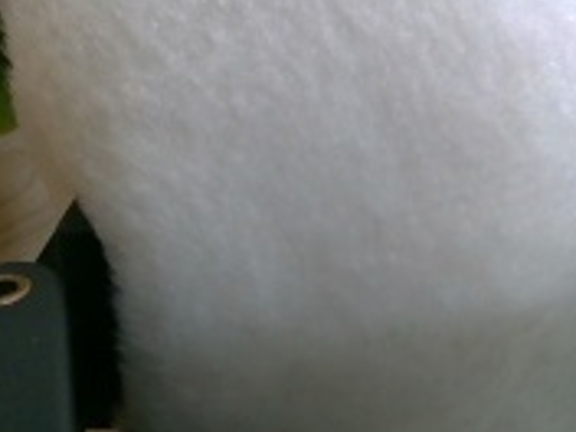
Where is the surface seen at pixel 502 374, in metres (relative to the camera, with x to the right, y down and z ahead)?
(0.022, 0.016, 0.074)

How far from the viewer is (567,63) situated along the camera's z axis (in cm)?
7.0

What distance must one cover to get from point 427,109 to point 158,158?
28mm

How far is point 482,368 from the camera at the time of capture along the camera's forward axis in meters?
0.073

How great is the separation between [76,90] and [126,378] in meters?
0.032

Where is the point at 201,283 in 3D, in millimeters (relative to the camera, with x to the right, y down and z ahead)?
(-9, 7, 75)

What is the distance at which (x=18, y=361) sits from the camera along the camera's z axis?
6.3 cm

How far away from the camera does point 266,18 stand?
70 mm

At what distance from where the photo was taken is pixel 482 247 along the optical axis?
0.071 metres

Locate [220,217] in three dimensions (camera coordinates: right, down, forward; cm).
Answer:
(-0.7, 0.0, 7.4)

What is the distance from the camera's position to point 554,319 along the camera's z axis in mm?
73

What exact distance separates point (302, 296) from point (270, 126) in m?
0.018

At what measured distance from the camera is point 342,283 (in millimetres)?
73

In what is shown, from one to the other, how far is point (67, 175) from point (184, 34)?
0.022 meters

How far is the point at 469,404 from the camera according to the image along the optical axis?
0.074 m

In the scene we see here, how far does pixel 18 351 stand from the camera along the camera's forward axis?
0.064 metres

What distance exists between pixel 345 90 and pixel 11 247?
161 millimetres

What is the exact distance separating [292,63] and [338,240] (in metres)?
0.018
